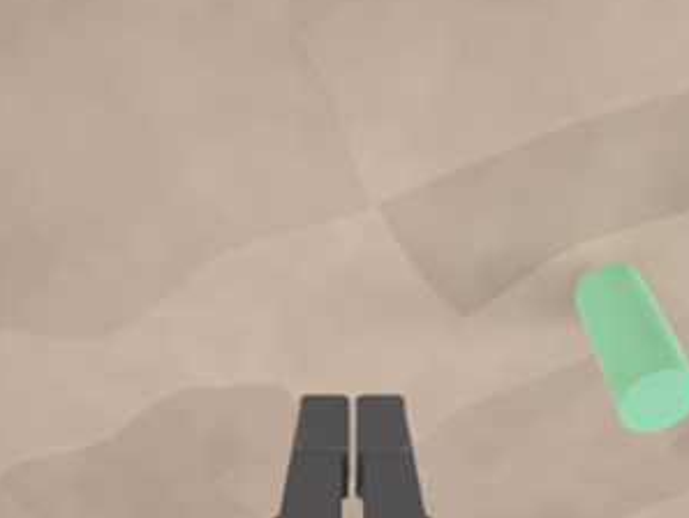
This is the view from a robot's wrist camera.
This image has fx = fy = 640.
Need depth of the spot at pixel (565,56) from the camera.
150 mm, roughly.
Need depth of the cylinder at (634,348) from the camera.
151 mm, roughly.
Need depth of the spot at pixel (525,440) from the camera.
223 mm, roughly.
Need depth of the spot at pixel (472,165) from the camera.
167 mm, roughly.
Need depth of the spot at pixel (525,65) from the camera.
152 mm, roughly.
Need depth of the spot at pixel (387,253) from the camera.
183 mm, roughly.
